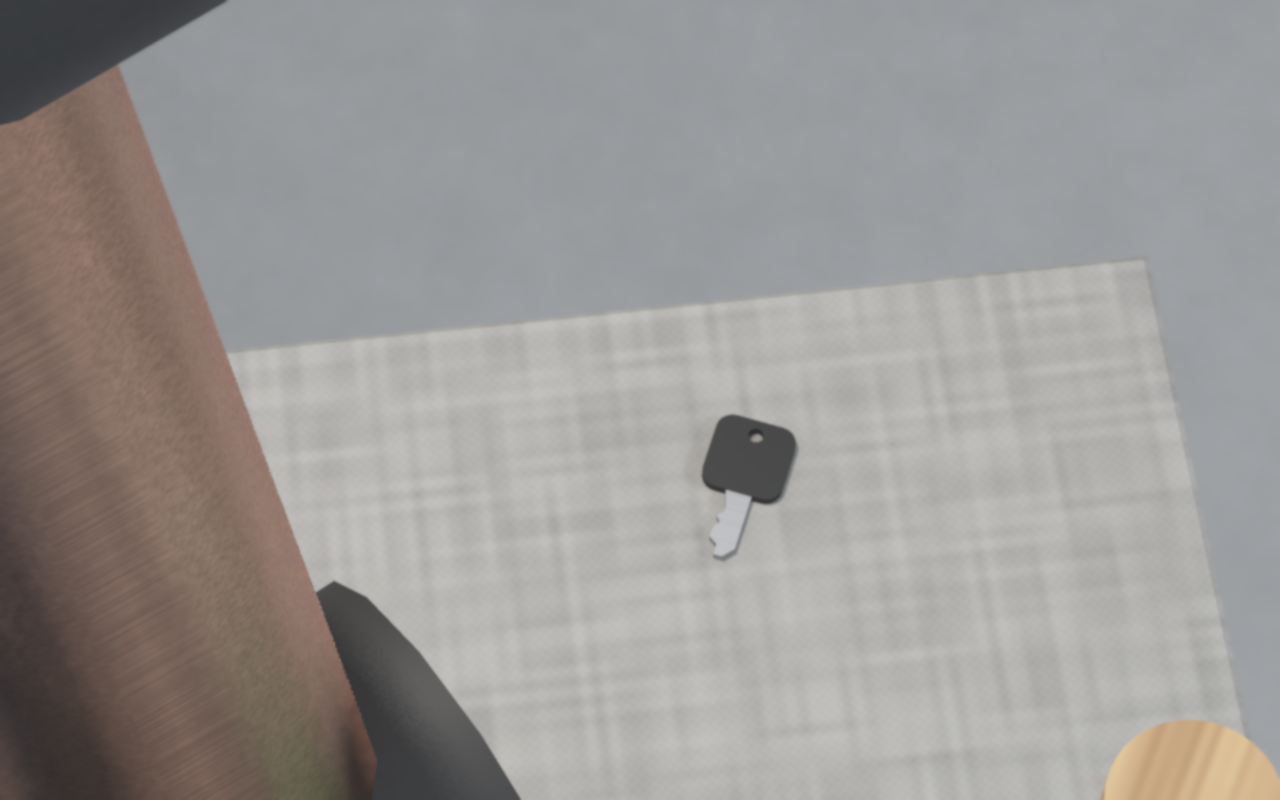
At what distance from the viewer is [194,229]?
1.98 meters

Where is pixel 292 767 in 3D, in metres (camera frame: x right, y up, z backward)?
(-0.067, -0.071, -0.720)

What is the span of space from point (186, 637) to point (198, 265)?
51.65 inches

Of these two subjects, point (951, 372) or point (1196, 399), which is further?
point (1196, 399)

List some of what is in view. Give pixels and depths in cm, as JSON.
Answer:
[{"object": "key", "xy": [744, 472], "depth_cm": 97.2}]

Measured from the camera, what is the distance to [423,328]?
1.96 m

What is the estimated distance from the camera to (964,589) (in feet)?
3.15

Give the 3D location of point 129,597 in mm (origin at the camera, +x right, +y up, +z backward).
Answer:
(-91, -35, -662)

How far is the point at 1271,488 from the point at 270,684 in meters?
1.28

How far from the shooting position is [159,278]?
2.082 feet

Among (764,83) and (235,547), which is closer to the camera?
(235,547)

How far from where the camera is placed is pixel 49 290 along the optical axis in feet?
2.00

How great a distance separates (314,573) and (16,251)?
1.206 ft

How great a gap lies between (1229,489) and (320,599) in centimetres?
118.3

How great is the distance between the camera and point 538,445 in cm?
97.8

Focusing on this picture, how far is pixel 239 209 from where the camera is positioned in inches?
78.36

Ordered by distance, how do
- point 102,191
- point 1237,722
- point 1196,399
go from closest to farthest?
point 102,191
point 1237,722
point 1196,399

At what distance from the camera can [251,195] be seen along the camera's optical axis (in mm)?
1994
